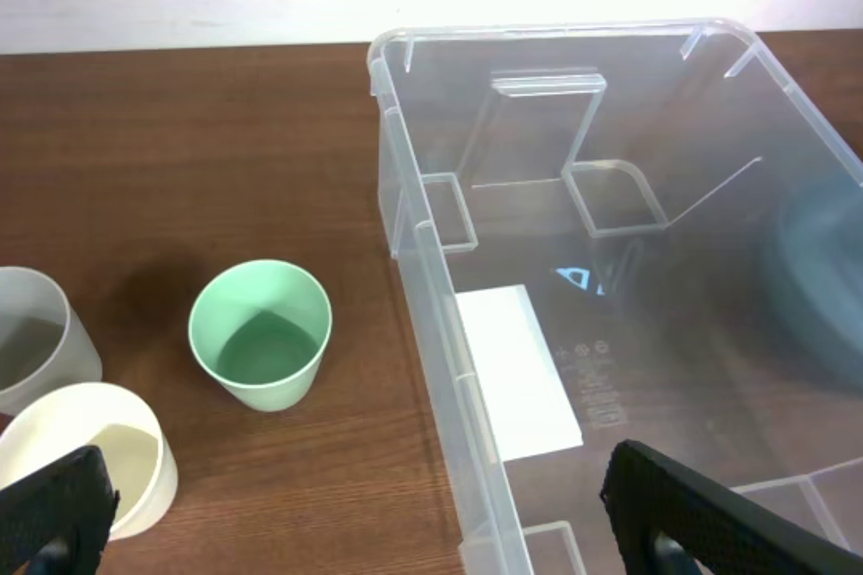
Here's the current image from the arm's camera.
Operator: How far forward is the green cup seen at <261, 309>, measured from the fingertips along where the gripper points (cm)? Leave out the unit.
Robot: 22.7
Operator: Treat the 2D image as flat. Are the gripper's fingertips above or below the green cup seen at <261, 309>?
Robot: Below.
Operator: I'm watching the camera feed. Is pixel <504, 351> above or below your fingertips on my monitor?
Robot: Above.
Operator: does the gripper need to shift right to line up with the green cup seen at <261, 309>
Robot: No.
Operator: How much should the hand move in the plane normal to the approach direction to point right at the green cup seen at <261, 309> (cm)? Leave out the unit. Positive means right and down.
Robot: (-6.6, 8.8)
